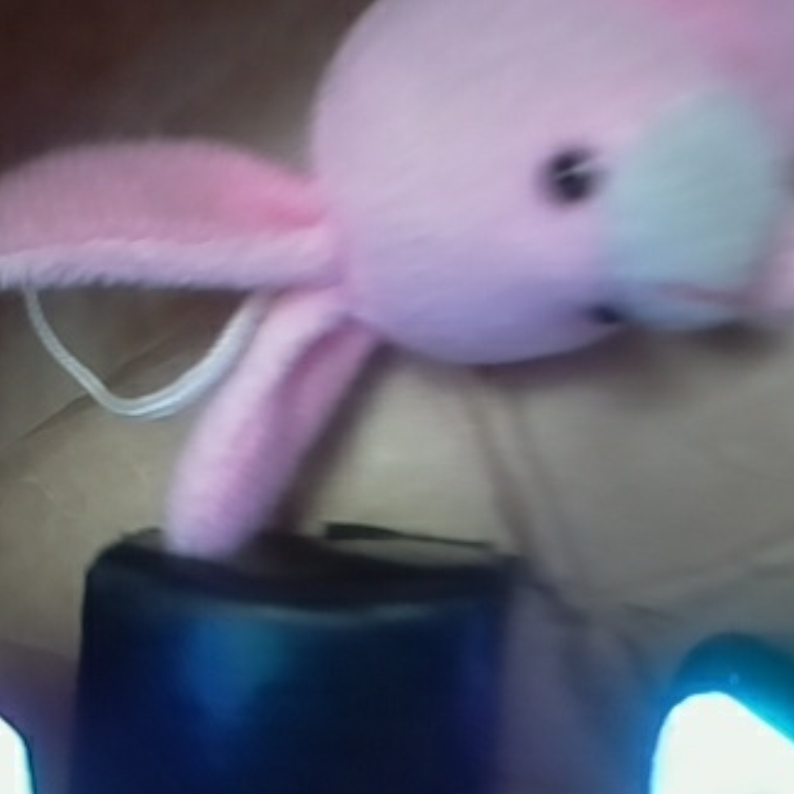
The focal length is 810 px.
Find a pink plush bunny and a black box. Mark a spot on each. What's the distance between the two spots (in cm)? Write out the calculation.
Pink plush bunny: at (590, 157), depth ≈ 6.0 cm
Black box: at (277, 778), depth ≈ 7.2 cm
Difference across the image ≈ 5.7 cm
Depth difference = 7.2 − 6.0 = 1.2 cm
Distance = √(difference across the image² + depth difference²) = √(5.7² + 1.2²) = 5.8 cm
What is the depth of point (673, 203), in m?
0.06
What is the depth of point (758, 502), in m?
0.09
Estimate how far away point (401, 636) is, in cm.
7.2
